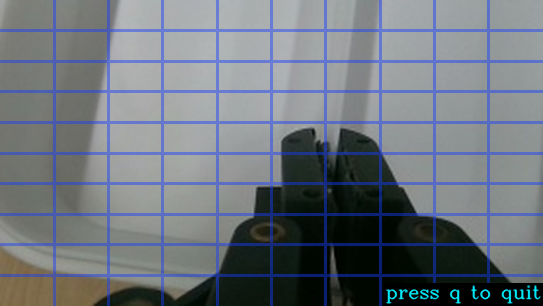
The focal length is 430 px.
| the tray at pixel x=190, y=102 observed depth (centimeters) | 18 |
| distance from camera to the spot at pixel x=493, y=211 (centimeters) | 18 |
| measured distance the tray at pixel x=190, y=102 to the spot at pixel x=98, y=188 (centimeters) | 5 |
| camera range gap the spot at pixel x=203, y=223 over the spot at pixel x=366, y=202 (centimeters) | 9 |
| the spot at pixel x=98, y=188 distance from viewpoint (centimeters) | 17 |
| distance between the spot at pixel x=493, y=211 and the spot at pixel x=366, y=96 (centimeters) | 7 |
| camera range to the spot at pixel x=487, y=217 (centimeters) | 17 |
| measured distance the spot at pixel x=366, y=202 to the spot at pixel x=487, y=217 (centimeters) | 12 |
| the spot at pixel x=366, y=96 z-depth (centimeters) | 18 |
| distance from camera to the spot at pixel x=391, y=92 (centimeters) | 18 |
